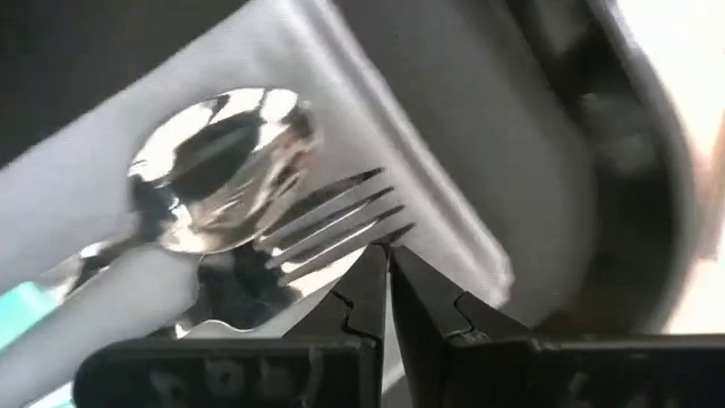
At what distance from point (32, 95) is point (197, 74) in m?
0.046

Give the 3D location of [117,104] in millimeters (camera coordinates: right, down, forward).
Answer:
(-68, -27, 103)

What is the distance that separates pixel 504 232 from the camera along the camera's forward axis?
0.419 ft

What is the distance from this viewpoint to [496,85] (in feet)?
0.408

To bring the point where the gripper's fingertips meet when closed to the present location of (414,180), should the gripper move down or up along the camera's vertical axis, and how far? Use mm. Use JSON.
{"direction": "up", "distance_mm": 25}

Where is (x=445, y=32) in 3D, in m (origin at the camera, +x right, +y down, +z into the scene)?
(0.028, -0.056, 0.121)

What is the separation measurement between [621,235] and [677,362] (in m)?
0.119

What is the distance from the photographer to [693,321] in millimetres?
144

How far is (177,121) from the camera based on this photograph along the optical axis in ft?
0.328

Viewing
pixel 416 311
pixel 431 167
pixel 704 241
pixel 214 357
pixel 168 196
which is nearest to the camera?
pixel 214 357

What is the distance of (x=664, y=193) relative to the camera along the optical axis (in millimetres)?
134

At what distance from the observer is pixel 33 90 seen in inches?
4.04

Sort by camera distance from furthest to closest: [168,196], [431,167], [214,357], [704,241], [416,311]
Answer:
[704,241] → [431,167] → [168,196] → [416,311] → [214,357]

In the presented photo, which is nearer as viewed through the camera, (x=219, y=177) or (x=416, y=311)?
(x=416, y=311)

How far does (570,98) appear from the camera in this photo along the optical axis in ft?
0.422

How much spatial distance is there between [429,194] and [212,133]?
6.9cm

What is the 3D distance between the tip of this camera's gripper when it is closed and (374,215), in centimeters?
1.7

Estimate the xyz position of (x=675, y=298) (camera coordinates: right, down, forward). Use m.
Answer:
(0.123, 0.038, 0.142)

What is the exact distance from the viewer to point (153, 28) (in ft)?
0.348

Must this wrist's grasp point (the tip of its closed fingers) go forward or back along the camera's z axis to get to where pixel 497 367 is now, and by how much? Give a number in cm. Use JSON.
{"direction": "back", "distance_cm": 6.8}

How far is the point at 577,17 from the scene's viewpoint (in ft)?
0.413

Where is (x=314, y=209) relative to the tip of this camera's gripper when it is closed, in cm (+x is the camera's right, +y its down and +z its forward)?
(-2.4, -1.6, 0.2)

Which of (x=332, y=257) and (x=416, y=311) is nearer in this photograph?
(x=416, y=311)

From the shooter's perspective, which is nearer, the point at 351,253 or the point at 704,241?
the point at 351,253

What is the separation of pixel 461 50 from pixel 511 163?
0.042 metres

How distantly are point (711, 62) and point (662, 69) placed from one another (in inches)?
0.86

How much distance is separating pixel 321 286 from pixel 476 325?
0.195 feet
